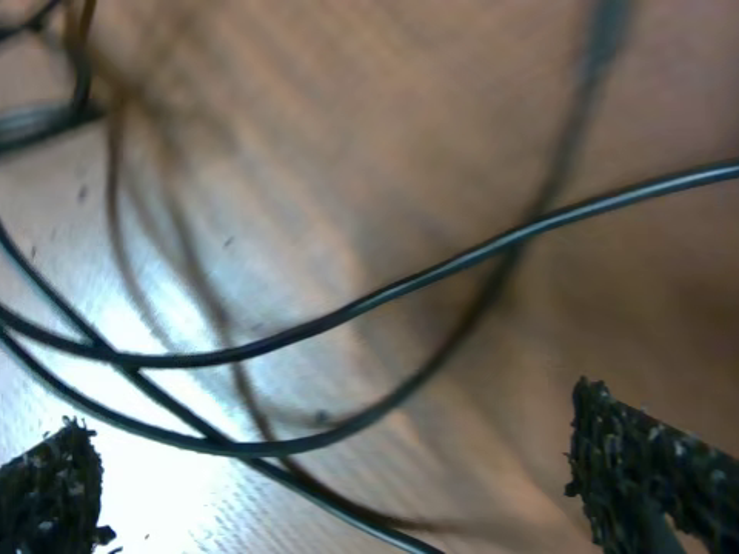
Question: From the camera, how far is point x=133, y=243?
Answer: Maybe 172 mm.

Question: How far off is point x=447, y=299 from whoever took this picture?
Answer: Roughly 165 mm.

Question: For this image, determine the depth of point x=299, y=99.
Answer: The depth is 165 mm.

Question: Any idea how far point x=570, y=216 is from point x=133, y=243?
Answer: 147 mm or so.

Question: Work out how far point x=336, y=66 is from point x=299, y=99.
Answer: About 16 mm apart.

